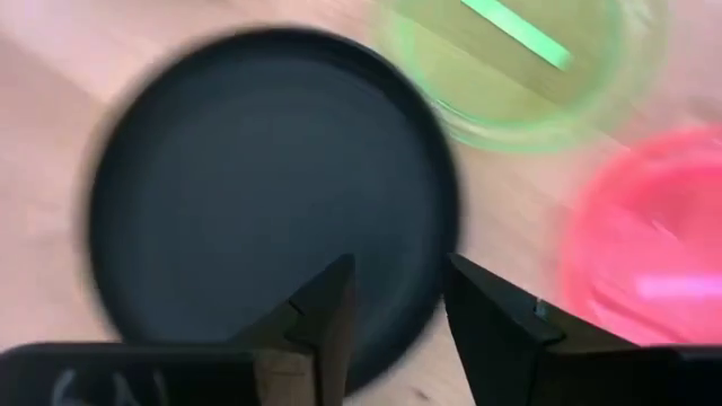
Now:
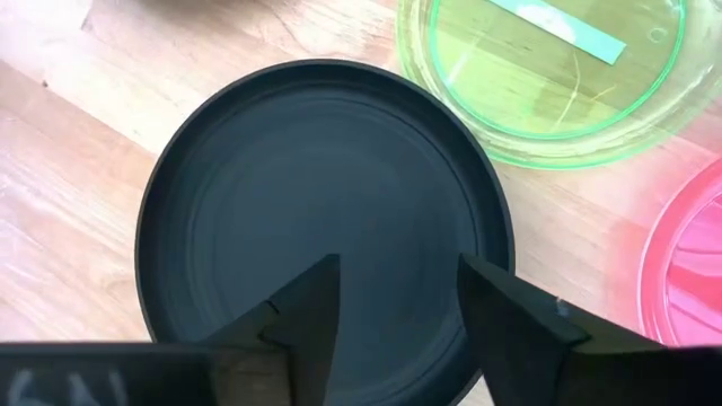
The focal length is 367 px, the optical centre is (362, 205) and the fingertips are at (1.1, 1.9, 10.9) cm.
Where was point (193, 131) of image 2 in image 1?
[160, 88]
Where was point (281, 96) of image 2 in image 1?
[258, 61]
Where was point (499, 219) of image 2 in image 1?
[455, 206]
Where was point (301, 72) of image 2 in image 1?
[281, 38]
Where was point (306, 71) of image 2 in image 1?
[285, 37]
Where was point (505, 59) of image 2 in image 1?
[471, 53]
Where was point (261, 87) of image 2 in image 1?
[237, 49]
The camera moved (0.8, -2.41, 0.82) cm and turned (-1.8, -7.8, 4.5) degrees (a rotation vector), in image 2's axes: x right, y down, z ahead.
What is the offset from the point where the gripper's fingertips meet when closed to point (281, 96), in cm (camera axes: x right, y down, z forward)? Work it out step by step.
Same point in image 1: (258, 61)
Lens distortion: small
With the camera's turn undone = (258, 61) rotated by (1.8, 7.8, -4.5) degrees = (298, 59)
Shift in y = 59 − 96 = -37 px
Pixels from centre = 59 − 205 = -146 px
Depth = (focal length × move down − pixels from centre × move ahead) / shift = (367 × (-2.41) − (-146) × 0.82) / (-37) = (-884.47 − (-119.72)) / (-37) = -764.75 / (-37) = 20.7 cm
Right of the camera = (x − centre x) × depth / focal length = (281 − 362) × 20.7 / 367 = -4.6 cm
Down from the camera = (y − centre y) × depth / focal length = (96 − 205) × 20.7 / 367 = -6.1 cm
From the fingertips = (right, down, depth) − fingertips = (-4.6, -6.1, 20.7) − (1.1, 1.9, 10.9) = (-5.7, -8.0, 9.8) cm
Between the fingers? no
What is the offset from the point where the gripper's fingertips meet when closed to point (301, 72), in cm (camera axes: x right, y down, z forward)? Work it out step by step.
Same point in image 1: (281, 38)
Lens distortion: small
With the camera's turn undone = (281, 38) rotated by (1.8, 7.8, -4.5) degrees = (318, 33)
Shift in y = 33 − 72 = -39 px
Pixels from centre = 33 − 205 = -172 px
Depth = (focal length × move down − pixels from centre × move ahead) / shift = (367 × (-2.41) − (-172) × 0.82) / (-39) = (-884.47 − (-141.04)) / (-39) = -743.43 / (-39) = 19.1 cm
Right of the camera = (x − centre x) × depth / focal length = (301 − 362) × 19.1 / 367 = -3.2 cm
Down from the camera = (y − centre y) × depth / focal length = (72 − 205) × 19.1 / 367 = -6.9 cm
From the fingertips = (right, down, depth) − fingertips = (-3.2, -6.9, 19.1) − (1.1, 1.9, 10.9) = (-4.3, -8.8, 8.2) cm
Between the fingers? no
